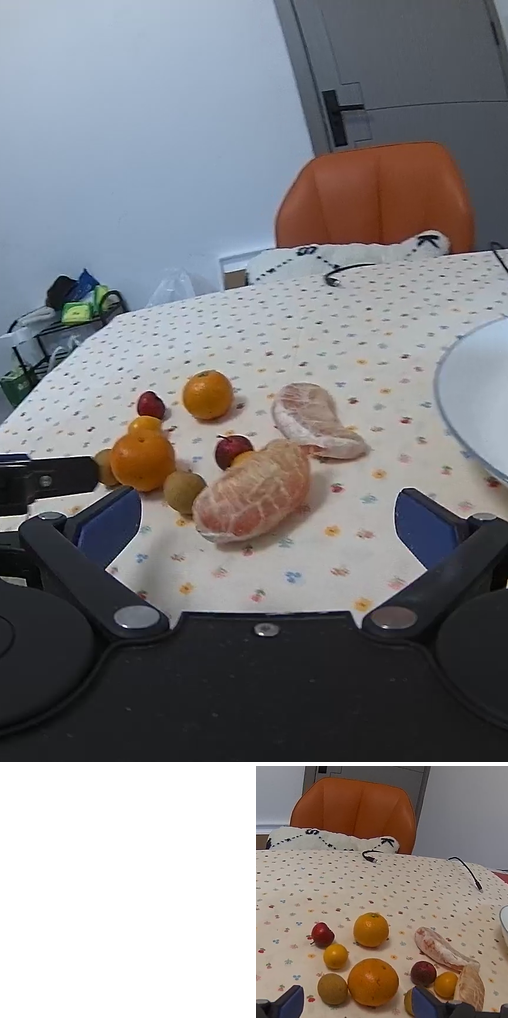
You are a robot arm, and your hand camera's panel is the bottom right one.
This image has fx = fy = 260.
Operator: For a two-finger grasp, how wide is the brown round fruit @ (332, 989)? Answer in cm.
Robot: 2.6 centimetres.
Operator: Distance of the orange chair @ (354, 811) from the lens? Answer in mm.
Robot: 933 millimetres.
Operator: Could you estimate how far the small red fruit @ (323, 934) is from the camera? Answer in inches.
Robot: 10.3 inches.
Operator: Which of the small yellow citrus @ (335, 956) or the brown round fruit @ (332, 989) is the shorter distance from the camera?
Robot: The brown round fruit.
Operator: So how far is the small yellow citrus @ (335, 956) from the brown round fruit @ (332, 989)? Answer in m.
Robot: 0.043 metres.
